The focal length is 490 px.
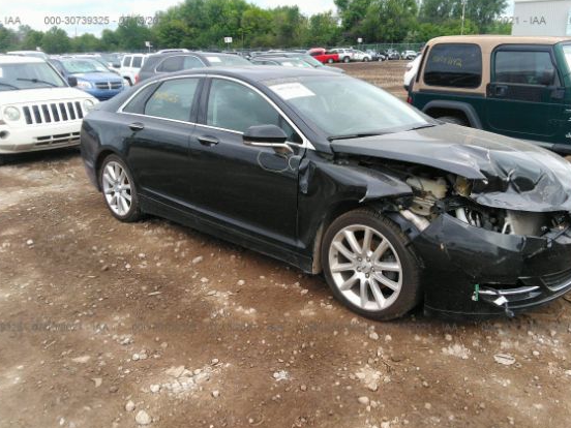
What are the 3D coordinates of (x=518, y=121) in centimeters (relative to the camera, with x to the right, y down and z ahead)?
(311, -124, 647)

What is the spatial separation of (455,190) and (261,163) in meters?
1.42

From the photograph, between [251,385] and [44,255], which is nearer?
[251,385]

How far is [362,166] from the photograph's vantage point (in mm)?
3325

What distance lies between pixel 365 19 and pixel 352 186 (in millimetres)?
80802

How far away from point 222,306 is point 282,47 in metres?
73.7

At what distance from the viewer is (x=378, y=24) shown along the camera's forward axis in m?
76.8

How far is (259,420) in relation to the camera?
8.55ft

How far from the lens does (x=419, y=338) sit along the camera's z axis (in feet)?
10.5

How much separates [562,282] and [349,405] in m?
1.62

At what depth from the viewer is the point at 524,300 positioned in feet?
9.78

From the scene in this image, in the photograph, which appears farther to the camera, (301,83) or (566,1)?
(566,1)

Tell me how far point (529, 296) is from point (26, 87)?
855 centimetres

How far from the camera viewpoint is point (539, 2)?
1564 inches

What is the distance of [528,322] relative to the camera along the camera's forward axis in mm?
3342

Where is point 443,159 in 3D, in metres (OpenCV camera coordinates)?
(0.98, -0.34, 3.05)

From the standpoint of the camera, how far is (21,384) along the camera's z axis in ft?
9.76

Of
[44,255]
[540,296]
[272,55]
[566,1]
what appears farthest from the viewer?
[566,1]

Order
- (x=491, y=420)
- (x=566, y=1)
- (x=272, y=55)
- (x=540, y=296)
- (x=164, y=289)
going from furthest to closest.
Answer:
(x=566, y=1) > (x=272, y=55) > (x=164, y=289) > (x=540, y=296) > (x=491, y=420)

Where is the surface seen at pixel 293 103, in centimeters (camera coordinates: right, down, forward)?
(6, -83, 370)

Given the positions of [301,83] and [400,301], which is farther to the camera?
[301,83]

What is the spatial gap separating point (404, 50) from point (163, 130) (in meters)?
63.0

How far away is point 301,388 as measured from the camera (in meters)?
2.83
